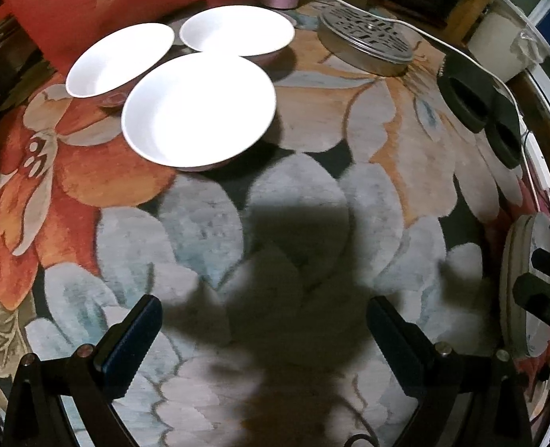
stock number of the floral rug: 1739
Operator: Please tell me the depth of the surface at (184, 210) as seen from the camera.
Robot: 17.5 centimetres
Operator: Which would the camera see as farther away: the floral carpet @ (307, 209) or the surface at (381, 319)?
Robot: the floral carpet @ (307, 209)
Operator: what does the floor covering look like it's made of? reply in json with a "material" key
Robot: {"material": "woven fabric"}
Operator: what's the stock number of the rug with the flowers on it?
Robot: the floral rug's stock number is 1739.
Operator: Depth of the surface at (124, 85) from the viewer?
Robot: 14.5 centimetres
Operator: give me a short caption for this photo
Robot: white bowls on a floral rug
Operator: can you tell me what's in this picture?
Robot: a black two-fingered gripper is held over a flower-patterned rug with three white bowls at the upper left, a round metallic object at the top and some dark items and a cable on the right.
